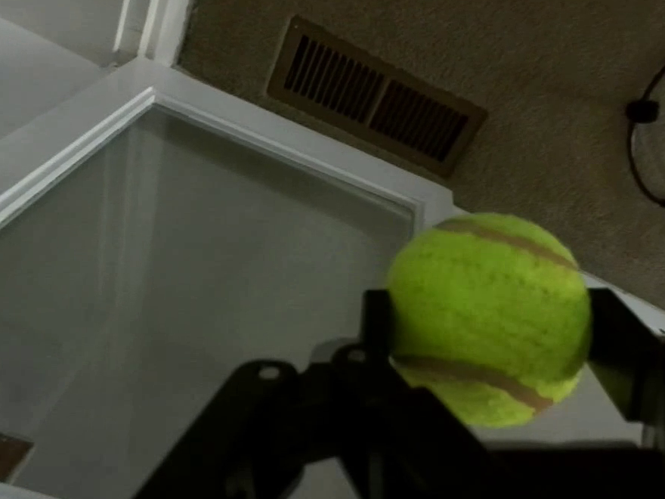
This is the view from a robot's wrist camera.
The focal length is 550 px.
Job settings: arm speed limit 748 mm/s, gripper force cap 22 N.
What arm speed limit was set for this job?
748 mm/s
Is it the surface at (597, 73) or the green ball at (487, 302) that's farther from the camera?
surface at (597, 73)
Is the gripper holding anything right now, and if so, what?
Yes, a tennis ball.
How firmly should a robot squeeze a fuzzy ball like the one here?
Gently but securely, so it doesn't slip.
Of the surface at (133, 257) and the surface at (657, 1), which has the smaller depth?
surface at (133, 257)
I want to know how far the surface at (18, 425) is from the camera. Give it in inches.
15.4
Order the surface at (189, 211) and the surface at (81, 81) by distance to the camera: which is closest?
surface at (189, 211)
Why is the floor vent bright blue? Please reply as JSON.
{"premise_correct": false, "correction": "The floor vent is brown, not bright blue."}
